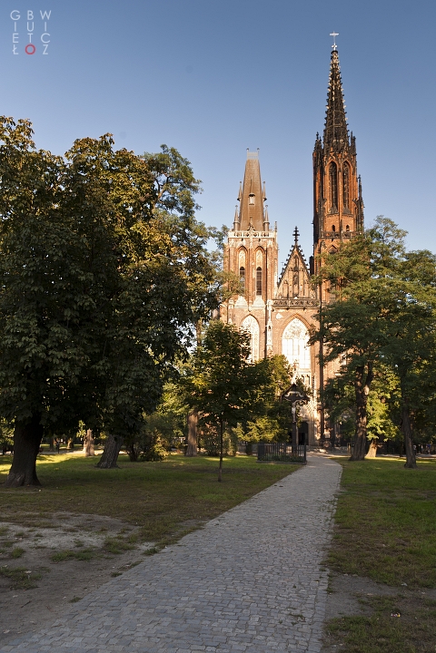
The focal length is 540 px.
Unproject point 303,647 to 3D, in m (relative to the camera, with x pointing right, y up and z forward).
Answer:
(0.73, -2.71, 4.55)

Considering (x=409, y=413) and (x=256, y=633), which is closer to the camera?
(x=256, y=633)

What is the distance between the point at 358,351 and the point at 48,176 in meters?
25.7

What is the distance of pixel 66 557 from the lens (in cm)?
739

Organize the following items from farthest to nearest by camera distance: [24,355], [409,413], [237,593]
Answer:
[409,413] > [24,355] > [237,593]

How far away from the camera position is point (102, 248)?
15.6 metres

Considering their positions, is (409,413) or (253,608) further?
(409,413)

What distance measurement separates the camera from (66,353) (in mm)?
13617

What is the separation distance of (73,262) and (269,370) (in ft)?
45.5

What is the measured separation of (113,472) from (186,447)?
59.8 ft

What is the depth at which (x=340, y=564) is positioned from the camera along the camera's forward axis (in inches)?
289

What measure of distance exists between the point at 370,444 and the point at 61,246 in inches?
1531

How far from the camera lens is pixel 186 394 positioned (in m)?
21.8

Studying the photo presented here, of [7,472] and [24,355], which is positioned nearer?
[24,355]

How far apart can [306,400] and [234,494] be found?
2334cm

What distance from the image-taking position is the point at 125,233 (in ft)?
52.1

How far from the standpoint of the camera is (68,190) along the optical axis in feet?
51.9

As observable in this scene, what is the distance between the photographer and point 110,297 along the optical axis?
53.4 feet

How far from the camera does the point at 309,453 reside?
50.8 m

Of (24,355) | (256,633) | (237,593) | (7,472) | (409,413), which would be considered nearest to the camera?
(256,633)

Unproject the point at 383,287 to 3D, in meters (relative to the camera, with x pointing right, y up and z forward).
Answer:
(9.82, 2.29, 31.91)

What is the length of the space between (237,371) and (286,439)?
27811mm

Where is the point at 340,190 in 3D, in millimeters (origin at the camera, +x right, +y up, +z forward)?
(14915, 16578, 65750)
